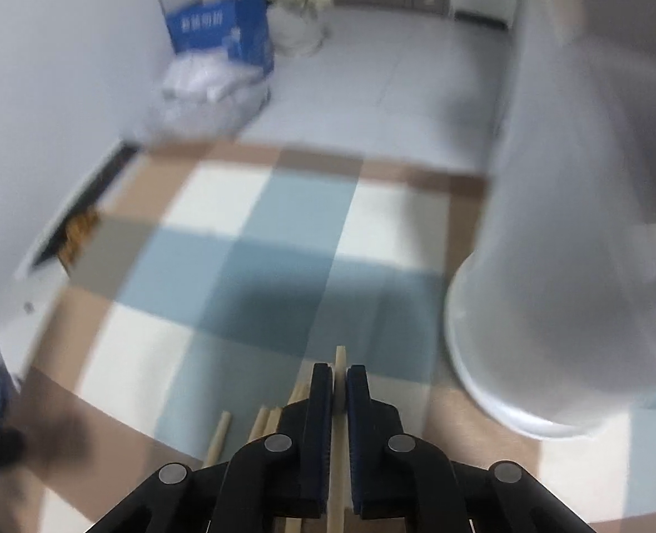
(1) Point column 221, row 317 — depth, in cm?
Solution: 17.6 cm.
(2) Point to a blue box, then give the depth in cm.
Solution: column 221, row 31, 90.8 cm
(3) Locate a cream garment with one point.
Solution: Cream garment not found.
